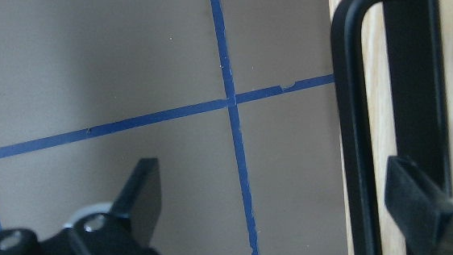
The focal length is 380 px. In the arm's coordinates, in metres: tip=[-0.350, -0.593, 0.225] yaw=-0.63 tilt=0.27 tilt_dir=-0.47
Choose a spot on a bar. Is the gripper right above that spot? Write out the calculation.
Bar: pixel (349, 125)
Spot straight below the gripper: (201, 80)
Gap right in the image ~ 0.024 m
Gap up in the image ~ 0.023 m, ignoring height (the point only appears below the landing spot because of the viewpoint)
Image right, in the arm's axes = (cos(yaw), sin(yaw)) = (cos(-0.63), sin(-0.63)) = (0.808, -0.589)
Image up, in the arm's axes = (-sin(yaw), cos(yaw)) = (0.589, 0.808)
Move = gap right * image right + gap up * image up = 0.024 * (0.808, -0.589) + 0.023 * (0.589, 0.808) = (0.033, 0.004) m
Goal = tip + move = (-0.350, -0.593) + (0.033, 0.004) = (-0.317, -0.589) m
Distance to move = sqrt(0.033**2 + 0.004**2) = 0.033 m
Lined up (within 0.02 m)? 0.033 >= 0.02, so no
